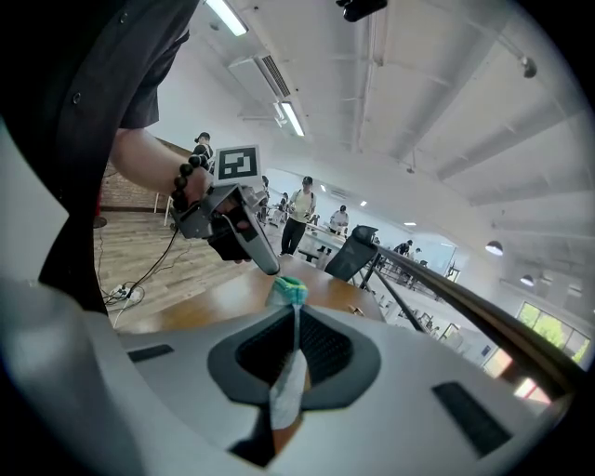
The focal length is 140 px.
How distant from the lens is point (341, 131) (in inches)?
121.87

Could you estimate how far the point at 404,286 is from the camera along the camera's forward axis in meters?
3.651

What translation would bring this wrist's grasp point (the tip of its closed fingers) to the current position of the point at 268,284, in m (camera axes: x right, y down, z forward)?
(-0.107, 0.140, 0.407)

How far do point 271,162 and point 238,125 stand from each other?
183.2 cm

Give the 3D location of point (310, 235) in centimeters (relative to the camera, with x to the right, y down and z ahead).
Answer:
(18.5, 3.0, 214.0)

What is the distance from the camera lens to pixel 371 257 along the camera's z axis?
1.018 m

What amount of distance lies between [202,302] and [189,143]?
10.710ft

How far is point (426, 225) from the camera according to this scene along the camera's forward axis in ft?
11.095

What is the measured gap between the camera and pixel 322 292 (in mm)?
596

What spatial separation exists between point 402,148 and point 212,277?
15.345 ft

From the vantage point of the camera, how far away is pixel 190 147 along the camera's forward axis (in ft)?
6.990

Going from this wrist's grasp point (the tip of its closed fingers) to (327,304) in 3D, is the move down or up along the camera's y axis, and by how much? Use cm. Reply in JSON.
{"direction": "down", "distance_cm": 22.5}

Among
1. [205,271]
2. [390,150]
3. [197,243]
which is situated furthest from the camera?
[390,150]

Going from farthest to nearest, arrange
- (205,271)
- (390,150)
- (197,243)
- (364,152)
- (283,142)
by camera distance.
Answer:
(283,142) > (364,152) > (390,150) > (197,243) > (205,271)

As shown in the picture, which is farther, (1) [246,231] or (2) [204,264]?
(2) [204,264]

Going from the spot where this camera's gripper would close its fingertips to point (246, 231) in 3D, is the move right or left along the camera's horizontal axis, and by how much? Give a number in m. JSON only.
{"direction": "left", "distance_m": 0.058}

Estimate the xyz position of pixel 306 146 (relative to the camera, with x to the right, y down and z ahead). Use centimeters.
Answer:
(26.9, -282.8, 409.6)

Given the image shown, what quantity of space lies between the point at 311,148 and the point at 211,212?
4.781m

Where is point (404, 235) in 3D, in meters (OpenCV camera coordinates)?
(3.502, 0.064, 3.939)

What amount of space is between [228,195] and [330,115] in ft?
12.367

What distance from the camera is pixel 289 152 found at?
432.1cm

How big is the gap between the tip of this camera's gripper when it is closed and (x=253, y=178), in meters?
0.146

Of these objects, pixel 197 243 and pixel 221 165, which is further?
pixel 197 243

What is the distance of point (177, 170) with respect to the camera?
0.500ft

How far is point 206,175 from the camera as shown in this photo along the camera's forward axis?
0.181 m

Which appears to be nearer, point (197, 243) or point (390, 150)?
point (197, 243)

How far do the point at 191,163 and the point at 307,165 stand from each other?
4.601 meters
